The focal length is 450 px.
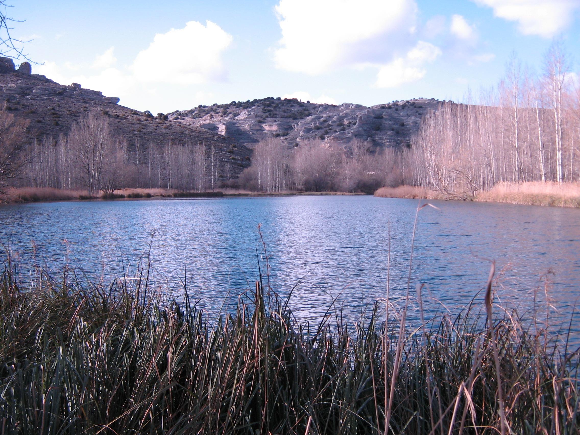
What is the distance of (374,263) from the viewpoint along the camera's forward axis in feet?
30.1

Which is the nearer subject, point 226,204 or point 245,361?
point 245,361

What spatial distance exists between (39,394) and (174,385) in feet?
2.32

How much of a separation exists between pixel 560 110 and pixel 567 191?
23.5ft

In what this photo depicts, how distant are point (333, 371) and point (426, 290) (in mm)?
4009

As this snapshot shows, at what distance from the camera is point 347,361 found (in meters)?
2.72

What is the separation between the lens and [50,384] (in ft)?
8.16

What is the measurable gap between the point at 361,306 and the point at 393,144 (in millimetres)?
75428

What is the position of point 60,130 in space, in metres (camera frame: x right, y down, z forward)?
(-26.80, -10.16, 52.06)

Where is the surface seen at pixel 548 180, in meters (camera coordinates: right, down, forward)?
(18.62, -2.68, 32.09)

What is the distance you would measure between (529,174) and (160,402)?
39.6 m

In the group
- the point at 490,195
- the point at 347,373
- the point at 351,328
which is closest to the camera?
the point at 347,373

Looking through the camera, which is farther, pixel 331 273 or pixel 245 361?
pixel 331 273

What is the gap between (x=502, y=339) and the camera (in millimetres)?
3084

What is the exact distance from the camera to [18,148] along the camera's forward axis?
81.5 feet

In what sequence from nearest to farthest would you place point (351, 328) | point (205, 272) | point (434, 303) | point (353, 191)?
point (351, 328) → point (434, 303) → point (205, 272) → point (353, 191)

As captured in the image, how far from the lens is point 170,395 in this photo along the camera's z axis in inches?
95.7

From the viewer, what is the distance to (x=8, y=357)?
3.01 metres

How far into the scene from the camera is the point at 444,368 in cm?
293

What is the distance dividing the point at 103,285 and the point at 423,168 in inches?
1568

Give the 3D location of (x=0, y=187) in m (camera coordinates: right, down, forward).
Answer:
(-15.88, -1.63, 24.44)

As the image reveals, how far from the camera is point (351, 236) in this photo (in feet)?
44.3

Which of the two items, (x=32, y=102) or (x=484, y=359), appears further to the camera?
(x=32, y=102)
